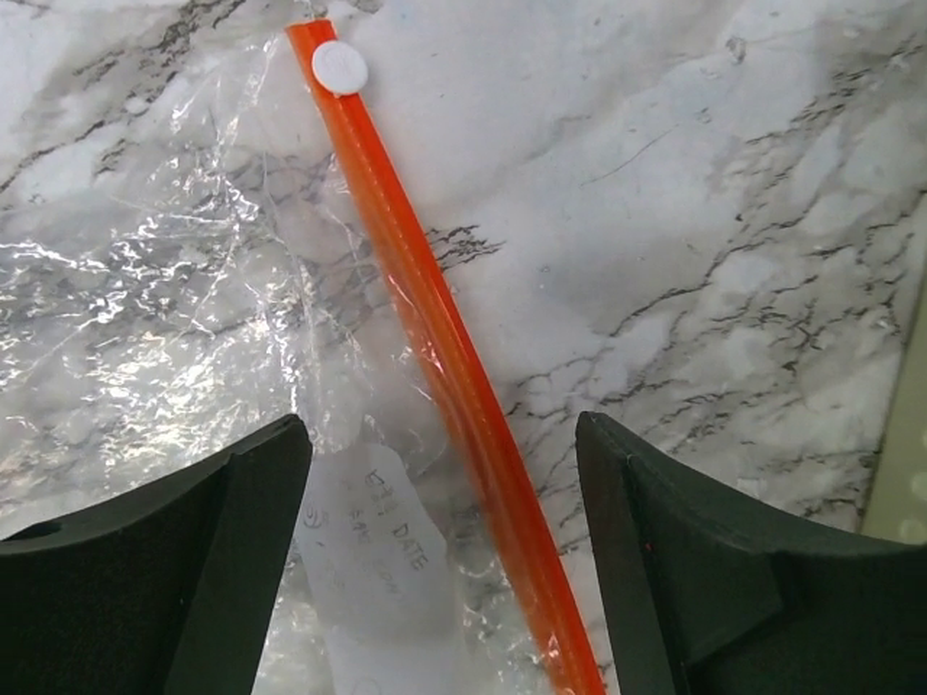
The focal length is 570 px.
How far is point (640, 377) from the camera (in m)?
0.184
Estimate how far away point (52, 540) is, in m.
0.068
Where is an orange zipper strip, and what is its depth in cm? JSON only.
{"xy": [461, 390], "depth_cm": 17.2}
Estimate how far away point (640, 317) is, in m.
0.183
